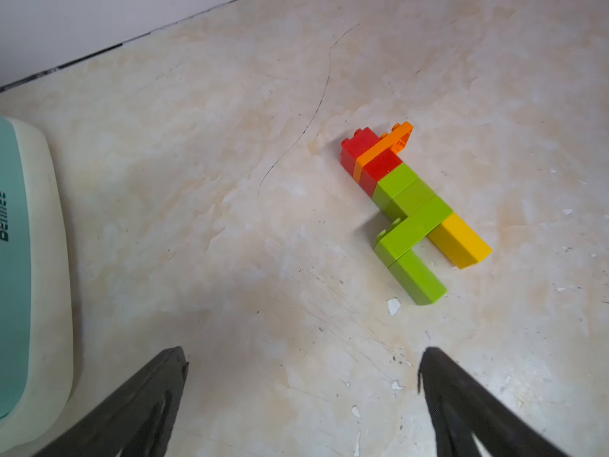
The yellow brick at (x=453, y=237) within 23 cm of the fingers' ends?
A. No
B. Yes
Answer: B
